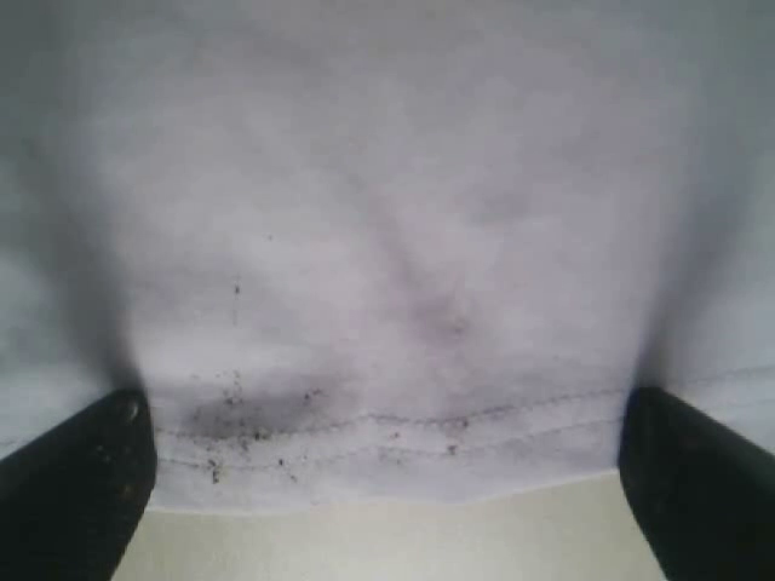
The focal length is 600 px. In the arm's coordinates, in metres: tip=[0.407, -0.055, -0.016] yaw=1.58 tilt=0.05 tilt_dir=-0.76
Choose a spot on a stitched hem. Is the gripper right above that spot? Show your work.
Stitched hem: pixel (388, 449)
Going straight down, the gripper lands at: (393, 427)
Offset right in the image ~ -0.001 m
Offset up in the image ~ -0.005 m
Image right, in the arm's axes = (cos(yaw), sin(yaw)) = (cos(1.58), sin(1.58)) = (-0.009, 1.000)
Image up, in the arm's axes = (-sin(yaw), cos(yaw)) = (-1.000, -0.009)
Move = offset right * image right + offset up * image up = -0.001 * (-0.009, 1.000) + (-0.005) * (-1.000, -0.009) = (0.005, -0.001) m
Target = tip + move = (0.407, -0.055) + (0.005, -0.001) = (0.412, -0.056) m
Distance to move = sqrt(0.005**2 + (-0.001)**2) = 0.005 m
Lined up (within 0.02 m)? 0.005 < 0.02, so yes
